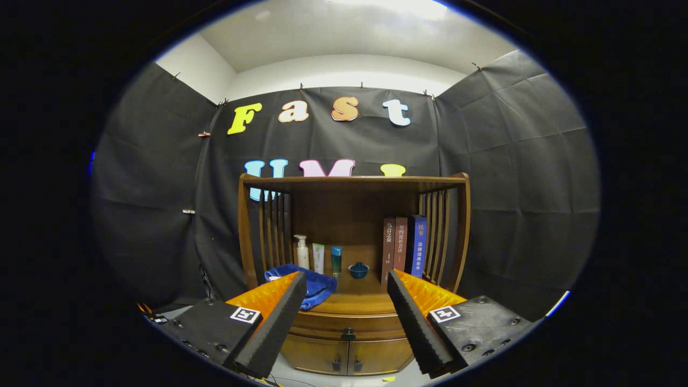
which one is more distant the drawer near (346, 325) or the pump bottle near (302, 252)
The pump bottle
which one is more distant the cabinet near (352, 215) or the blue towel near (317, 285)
The cabinet
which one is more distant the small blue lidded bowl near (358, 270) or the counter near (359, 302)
The small blue lidded bowl
